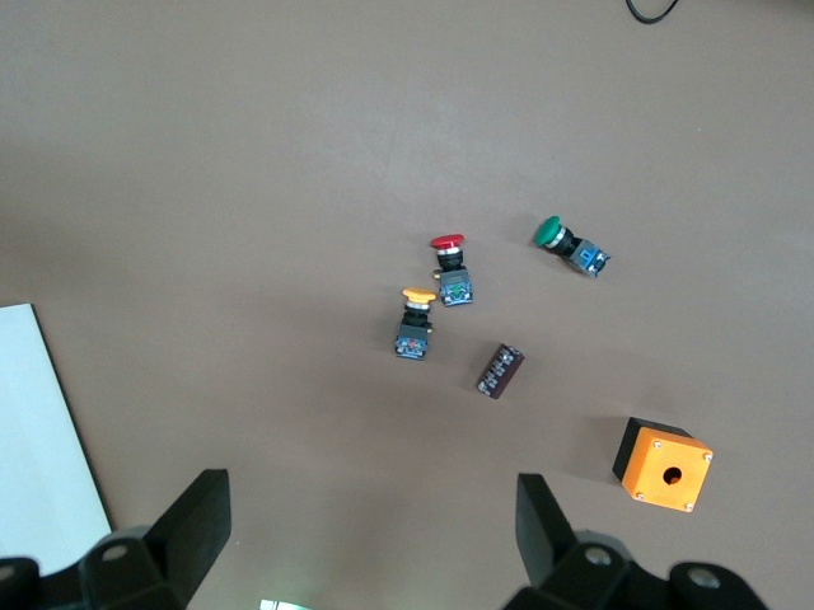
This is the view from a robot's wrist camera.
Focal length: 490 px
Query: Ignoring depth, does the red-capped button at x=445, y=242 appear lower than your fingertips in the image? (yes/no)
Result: No.
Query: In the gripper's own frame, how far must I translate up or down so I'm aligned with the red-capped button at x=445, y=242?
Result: 3.4 in up.
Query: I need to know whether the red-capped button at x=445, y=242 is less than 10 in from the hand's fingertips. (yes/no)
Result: No.
